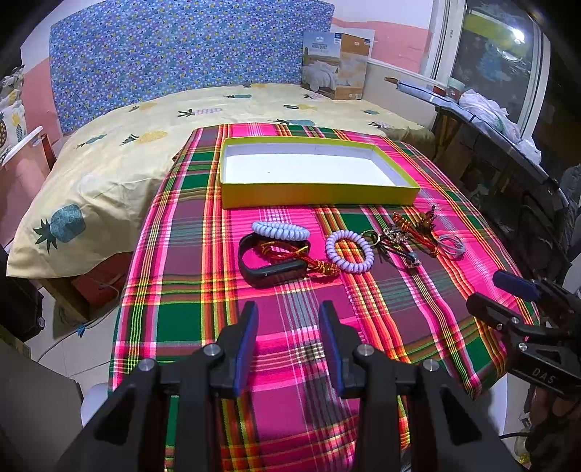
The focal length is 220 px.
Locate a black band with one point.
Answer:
(271, 271)

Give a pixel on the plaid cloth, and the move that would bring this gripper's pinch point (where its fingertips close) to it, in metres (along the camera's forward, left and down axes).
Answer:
(291, 327), offset (0.034, -0.003, 0.025)

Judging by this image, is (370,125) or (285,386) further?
(370,125)

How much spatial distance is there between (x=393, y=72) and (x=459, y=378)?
1.68m

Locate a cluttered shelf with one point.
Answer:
(490,109)

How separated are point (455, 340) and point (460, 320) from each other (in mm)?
27

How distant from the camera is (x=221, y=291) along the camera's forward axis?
0.18 m

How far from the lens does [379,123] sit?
90.5cm

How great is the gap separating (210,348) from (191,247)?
0.15 m

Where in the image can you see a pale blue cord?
(452, 246)

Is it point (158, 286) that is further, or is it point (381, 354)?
point (158, 286)

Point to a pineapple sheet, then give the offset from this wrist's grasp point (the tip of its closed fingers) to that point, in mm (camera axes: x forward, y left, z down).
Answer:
[109, 163], offset (298, 481, -266)

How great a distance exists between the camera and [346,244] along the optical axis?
230 mm

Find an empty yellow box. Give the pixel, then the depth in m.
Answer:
(320, 192), 0.253 m

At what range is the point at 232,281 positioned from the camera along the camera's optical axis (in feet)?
0.61

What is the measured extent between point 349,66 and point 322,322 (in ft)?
5.32

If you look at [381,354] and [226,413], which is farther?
[226,413]

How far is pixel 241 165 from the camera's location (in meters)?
0.32

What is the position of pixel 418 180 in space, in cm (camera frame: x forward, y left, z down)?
(37.2, -25.8, -13.5)

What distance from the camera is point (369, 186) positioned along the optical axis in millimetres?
258

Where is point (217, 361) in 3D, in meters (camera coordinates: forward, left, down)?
(0.072, 0.025, 0.041)

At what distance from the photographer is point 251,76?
3.854 feet

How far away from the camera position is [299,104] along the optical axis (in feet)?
3.21
